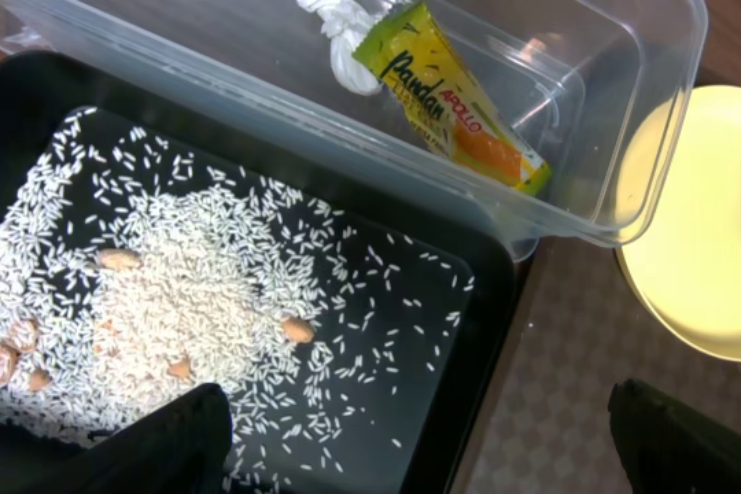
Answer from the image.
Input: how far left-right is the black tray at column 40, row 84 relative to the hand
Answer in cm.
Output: 18.5 centimeters to the left.
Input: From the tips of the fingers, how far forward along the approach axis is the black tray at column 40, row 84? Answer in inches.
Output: The black tray at column 40, row 84 is 6.3 inches ahead.
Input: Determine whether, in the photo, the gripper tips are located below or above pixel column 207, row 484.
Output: In the photo, the gripper tips are above pixel column 207, row 484.
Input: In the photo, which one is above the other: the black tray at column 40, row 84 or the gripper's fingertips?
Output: The black tray at column 40, row 84 appears above the gripper's fingertips in the photo.
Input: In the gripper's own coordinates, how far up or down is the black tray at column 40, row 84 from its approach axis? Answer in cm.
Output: You'd move 4.9 centimeters up.
